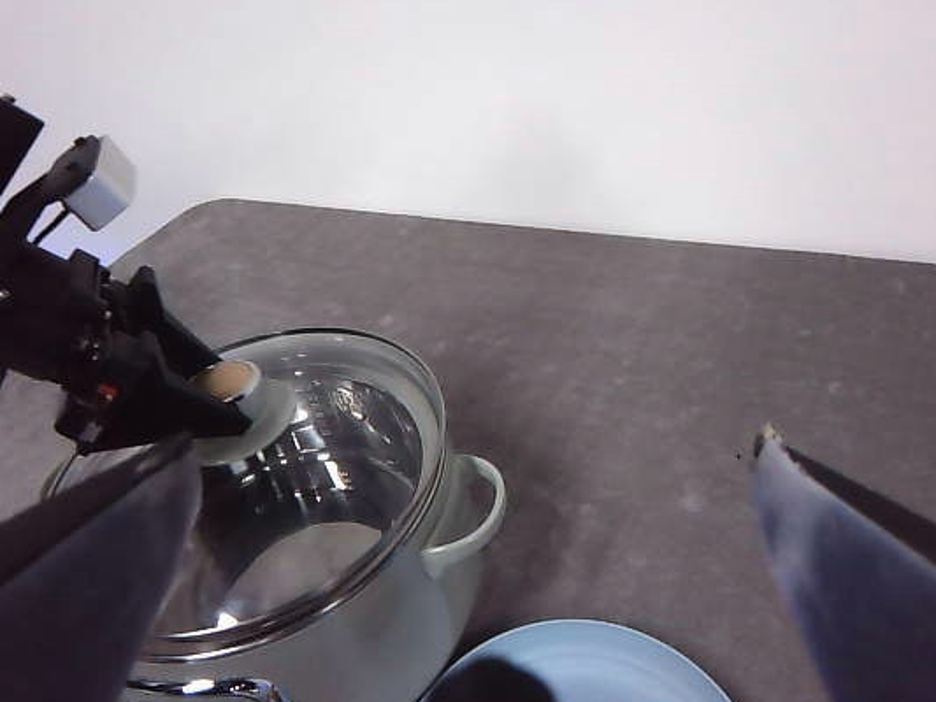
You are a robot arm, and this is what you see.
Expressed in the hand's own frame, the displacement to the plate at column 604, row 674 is 7.6 centimeters right, 30.2 centimeters down and 24.2 centimeters forward.
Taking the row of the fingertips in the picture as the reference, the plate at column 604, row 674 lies below it.
